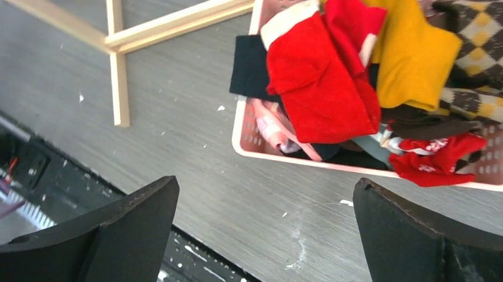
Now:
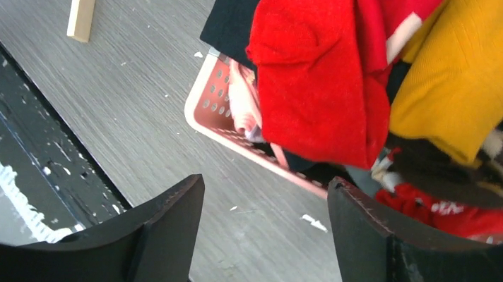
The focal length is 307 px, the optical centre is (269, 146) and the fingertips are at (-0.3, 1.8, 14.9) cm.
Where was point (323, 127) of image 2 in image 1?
[339, 118]
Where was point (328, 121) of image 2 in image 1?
[341, 113]
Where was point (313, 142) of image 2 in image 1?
[335, 130]
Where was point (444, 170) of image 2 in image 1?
[424, 121]
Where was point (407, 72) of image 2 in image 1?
[378, 69]
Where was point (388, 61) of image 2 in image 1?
[364, 66]
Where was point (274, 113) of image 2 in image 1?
[302, 121]
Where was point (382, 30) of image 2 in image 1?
[354, 48]
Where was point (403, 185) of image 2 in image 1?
[403, 141]
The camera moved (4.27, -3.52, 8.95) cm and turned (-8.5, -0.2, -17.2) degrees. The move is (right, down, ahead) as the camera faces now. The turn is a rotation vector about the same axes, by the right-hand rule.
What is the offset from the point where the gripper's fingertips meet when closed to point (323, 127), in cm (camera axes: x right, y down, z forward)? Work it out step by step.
Same point in image 1: (339, 118)
Lens distortion: small
Without the rotation = (339, 118) rotated by (8.5, 0.2, 17.2) degrees = (354, 95)
Shift in y = 95 - 127 = -32 px
Pixels from centre = 95 - 146 = -51 px
Depth = (focal length * move down - pixels from centre * move ahead) / shift = (307 * (-3.52) - (-51) * 8.95) / (-32) = (-1080.64 - (-456.45)) / (-32) = -624.19 / (-32) = 19.5 cm
Right of the camera = (x - centre x) * depth / focal length = (323 - 269) * 19.5 / 307 = 3.4 cm
Down from the camera = (y - centre y) * depth / focal length = (127 - 146) * 19.5 / 307 = -1.2 cm
Offset = (right, down, depth) - fingertips = (3.4, -1.2, 19.5) - (-0.3, 1.8, 14.9) = (3.7, -3.0, 4.6) cm
If I closed now, would that point be between the fingertips? no
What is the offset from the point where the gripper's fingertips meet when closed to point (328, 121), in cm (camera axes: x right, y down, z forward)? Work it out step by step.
Same point in image 1: (341, 113)
Lens distortion: small
Without the rotation = (341, 113) rotated by (8.5, 0.2, 17.2) degrees = (357, 90)
Shift in y = 90 - 121 = -31 px
Pixels from centre = 90 - 146 = -56 px
Depth = (focal length * move down - pixels from centre * move ahead) / shift = (307 * (-3.52) - (-56) * 8.95) / (-31) = (-1080.64 - (-501.2)) / (-31) = -579.44 / (-31) = 18.7 cm
Right of the camera = (x - centre x) * depth / focal length = (328 - 269) * 18.7 / 307 = 3.6 cm
Down from the camera = (y - centre y) * depth / focal length = (121 - 146) * 18.7 / 307 = -1.5 cm
Offset = (right, down, depth) - fingertips = (3.6, -1.5, 18.7) - (-0.3, 1.8, 14.9) = (3.9, -3.3, 3.8) cm
If I closed now, would that point be between the fingertips? no
